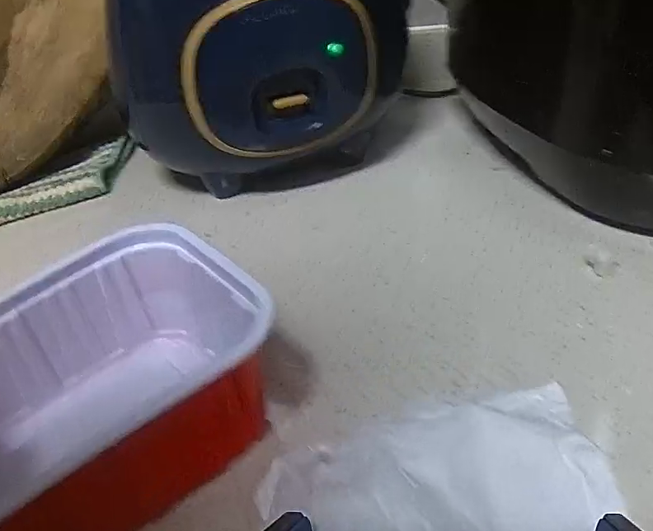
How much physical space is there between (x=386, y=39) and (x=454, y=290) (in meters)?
0.187

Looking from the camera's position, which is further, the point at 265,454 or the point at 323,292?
the point at 323,292

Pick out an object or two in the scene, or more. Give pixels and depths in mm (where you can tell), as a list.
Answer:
- tissue [443,480]
- cooker [270,51]: 346 mm

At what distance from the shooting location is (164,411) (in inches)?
7.36

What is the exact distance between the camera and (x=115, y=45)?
38.7 cm

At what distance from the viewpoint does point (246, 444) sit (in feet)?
0.737

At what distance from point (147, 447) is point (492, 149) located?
0.343m

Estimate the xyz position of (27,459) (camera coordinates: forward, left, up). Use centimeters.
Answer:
(24.2, 13.7, -7.8)

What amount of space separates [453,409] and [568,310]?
0.304ft

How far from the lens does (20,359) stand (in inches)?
10.11

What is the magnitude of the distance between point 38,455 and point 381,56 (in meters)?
0.301

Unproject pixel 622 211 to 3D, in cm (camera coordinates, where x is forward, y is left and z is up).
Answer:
(31.0, -16.0, 3.4)

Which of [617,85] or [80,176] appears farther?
[80,176]

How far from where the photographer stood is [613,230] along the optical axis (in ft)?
1.066

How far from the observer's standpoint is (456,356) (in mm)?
253

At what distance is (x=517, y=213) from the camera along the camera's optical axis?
35.4 cm

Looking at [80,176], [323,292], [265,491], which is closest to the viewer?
[265,491]

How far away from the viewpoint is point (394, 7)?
390mm
